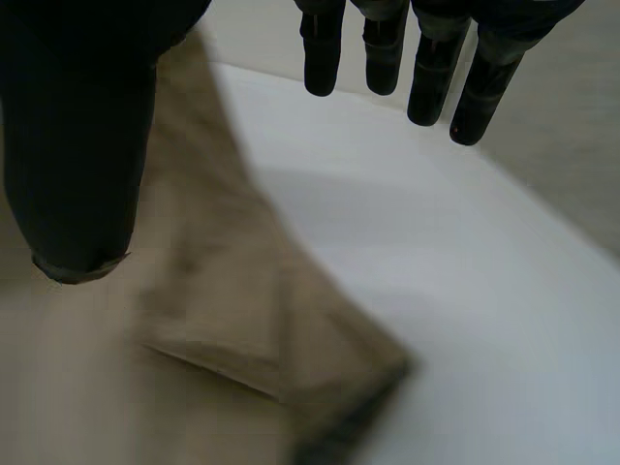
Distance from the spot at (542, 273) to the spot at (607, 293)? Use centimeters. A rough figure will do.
Around 9 cm

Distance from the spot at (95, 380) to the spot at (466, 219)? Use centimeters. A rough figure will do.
Around 42 cm

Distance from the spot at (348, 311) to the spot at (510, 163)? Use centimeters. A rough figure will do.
Around 57 cm

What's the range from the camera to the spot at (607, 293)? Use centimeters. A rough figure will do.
Around 44 cm

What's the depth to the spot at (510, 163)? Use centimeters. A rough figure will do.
Around 69 cm

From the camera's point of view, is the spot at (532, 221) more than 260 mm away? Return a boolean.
True

